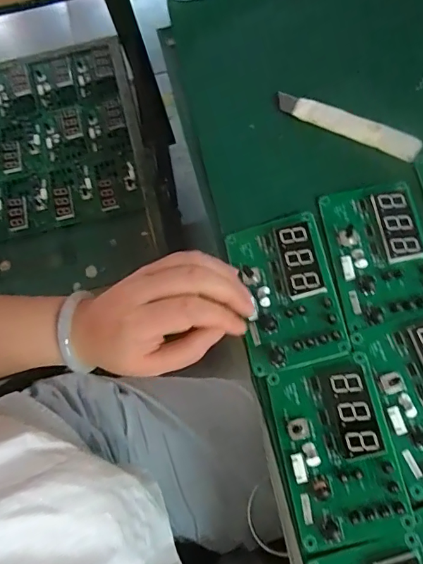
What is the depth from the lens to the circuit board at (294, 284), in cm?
35.6
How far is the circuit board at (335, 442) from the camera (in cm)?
31.5
